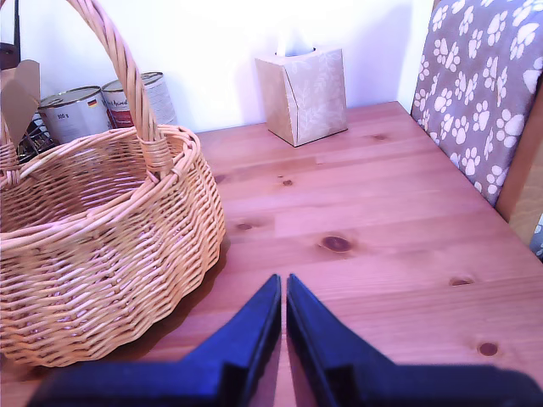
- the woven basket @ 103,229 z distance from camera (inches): 9.5
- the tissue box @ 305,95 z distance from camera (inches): 22.1
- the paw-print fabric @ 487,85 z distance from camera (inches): 15.8
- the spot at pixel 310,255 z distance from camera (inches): 14.3
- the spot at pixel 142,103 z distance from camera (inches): 10.0
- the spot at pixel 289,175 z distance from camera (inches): 20.3
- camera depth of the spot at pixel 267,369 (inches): 3.8
